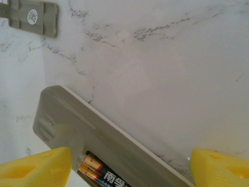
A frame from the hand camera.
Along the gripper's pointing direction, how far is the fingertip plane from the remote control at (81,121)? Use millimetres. 15
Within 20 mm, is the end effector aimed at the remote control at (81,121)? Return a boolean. false
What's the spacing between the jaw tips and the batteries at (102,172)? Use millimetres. 19
